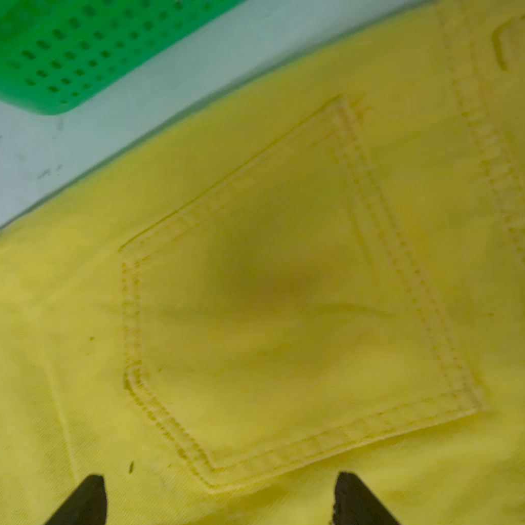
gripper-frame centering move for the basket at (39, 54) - left 0.07 meters, then up 0.11 meters
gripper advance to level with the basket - 0.10 meters
